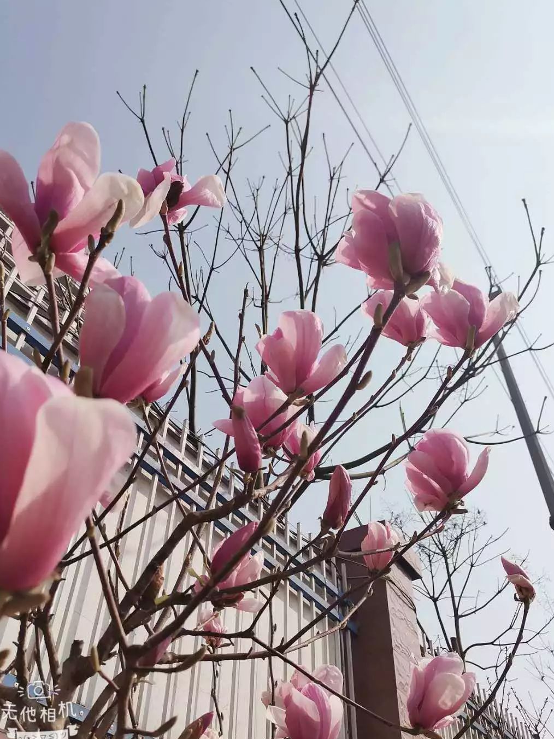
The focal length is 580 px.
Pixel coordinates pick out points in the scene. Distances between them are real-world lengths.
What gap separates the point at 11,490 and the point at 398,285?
50 cm

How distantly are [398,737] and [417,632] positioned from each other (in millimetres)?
791

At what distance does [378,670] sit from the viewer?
2908mm

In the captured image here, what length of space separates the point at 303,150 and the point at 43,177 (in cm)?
134

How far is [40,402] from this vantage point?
34 cm

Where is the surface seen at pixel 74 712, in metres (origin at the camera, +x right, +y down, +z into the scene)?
(-0.52, 0.88, 1.48)

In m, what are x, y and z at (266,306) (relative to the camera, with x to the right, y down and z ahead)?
(-0.03, -0.18, 1.71)

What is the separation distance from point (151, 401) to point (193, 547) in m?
0.27

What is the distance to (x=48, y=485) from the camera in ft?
1.09

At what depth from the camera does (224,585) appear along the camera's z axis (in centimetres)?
101

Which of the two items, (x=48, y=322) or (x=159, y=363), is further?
(x=48, y=322)

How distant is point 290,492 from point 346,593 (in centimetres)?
38

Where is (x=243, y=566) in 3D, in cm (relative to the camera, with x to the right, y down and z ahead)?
(-6, 36, 106)

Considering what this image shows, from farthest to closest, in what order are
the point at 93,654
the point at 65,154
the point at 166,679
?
1. the point at 166,679
2. the point at 65,154
3. the point at 93,654

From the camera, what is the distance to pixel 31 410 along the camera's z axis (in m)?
0.34

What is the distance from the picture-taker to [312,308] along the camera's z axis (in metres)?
1.64

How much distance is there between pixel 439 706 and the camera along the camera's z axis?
96cm

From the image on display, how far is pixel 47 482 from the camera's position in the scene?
331mm

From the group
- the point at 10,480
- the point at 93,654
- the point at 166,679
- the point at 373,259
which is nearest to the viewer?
the point at 10,480

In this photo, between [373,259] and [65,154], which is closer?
[65,154]

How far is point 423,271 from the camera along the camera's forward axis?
0.70 meters

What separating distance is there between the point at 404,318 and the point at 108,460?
77 cm

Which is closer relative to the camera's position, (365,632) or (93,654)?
(93,654)
